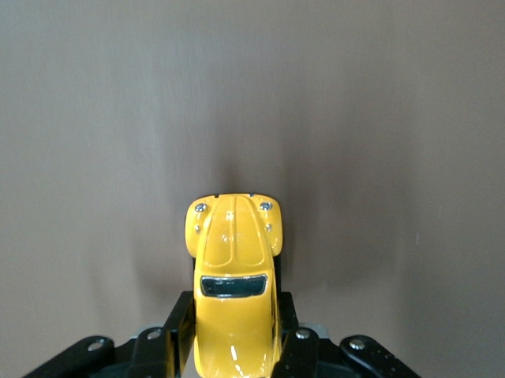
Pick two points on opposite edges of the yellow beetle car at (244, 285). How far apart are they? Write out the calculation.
Physical size ≈ 3.7 cm
Endpoints: (194, 285), (275, 285)
Size in pixels = 275 − 194 = 81 px
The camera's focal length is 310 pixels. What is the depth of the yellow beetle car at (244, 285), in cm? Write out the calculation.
Depth = focal length × physical size ÷ size in pixels = 310 × 3.7 ÷ 81 = 14.2 cm
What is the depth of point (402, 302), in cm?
17.3
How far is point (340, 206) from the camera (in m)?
0.165
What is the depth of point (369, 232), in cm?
16.7
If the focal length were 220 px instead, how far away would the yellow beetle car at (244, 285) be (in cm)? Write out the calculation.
Depth = focal length × physical size ÷ size in pixels = 220 × 3.7 ÷ 81 = 10.0 cm
